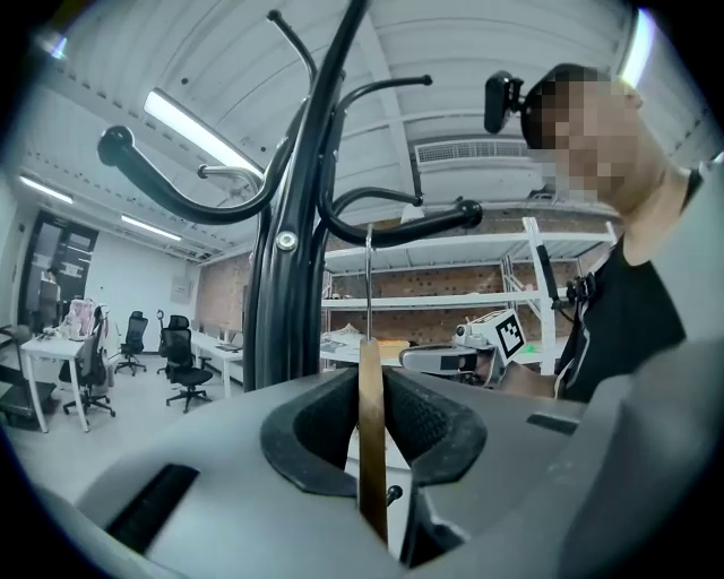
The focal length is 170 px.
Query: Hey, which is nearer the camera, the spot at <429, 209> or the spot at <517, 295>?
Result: spot at <517, 295>
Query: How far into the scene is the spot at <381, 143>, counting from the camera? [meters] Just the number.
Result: 1.35
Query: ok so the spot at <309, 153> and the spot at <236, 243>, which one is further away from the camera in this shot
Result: spot at <236, 243>
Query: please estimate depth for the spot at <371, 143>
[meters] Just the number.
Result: 1.35
